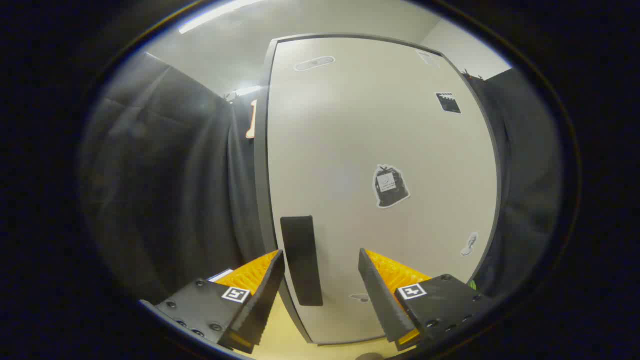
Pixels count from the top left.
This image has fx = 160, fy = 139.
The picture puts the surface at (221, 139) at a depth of 63.4 cm.
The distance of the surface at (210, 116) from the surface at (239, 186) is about 42.2 cm.
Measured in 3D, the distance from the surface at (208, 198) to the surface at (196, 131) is 32.9 cm.
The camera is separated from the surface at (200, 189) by 49.6 cm.
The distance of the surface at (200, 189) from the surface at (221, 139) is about 30.3 cm.
